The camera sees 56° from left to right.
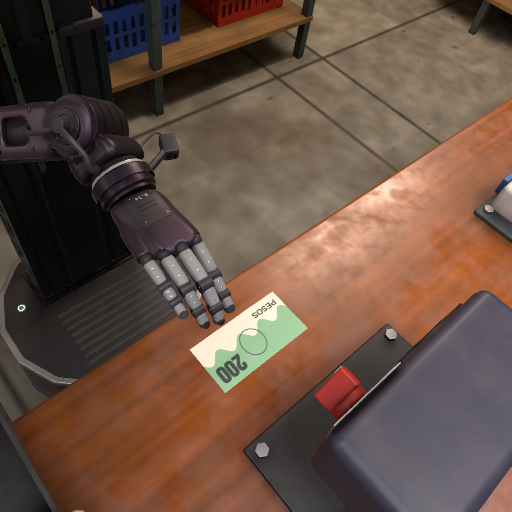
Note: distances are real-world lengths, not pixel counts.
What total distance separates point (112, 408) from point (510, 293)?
21.07 inches

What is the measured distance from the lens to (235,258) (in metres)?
1.689

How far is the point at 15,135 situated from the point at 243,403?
1.236 ft

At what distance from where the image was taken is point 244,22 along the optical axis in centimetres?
218.9

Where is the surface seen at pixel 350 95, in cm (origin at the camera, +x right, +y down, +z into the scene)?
(46.2, -78.4, 234.2)

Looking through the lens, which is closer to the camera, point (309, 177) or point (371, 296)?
point (371, 296)

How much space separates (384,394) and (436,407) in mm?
40

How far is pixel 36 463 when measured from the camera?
449 mm

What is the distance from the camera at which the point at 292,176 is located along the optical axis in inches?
77.31

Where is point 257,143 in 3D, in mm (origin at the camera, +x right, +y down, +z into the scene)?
(6, -482, 2053)

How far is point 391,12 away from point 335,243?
8.998 feet

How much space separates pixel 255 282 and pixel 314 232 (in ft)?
0.405

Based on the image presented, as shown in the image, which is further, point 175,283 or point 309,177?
point 309,177

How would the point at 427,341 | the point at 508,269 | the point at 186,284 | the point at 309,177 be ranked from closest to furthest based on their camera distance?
the point at 427,341
the point at 186,284
the point at 508,269
the point at 309,177

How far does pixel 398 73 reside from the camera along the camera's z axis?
251.1 centimetres

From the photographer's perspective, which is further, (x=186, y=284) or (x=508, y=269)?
(x=508, y=269)

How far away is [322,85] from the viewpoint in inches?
92.93

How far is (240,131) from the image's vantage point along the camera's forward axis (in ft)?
6.835

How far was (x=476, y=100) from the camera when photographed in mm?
2459

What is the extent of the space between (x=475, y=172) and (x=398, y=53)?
211.2cm

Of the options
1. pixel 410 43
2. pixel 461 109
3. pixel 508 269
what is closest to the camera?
pixel 508 269

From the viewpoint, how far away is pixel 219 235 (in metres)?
1.738

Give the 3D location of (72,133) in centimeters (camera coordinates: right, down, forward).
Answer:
(-17.7, -11.8, 46.3)
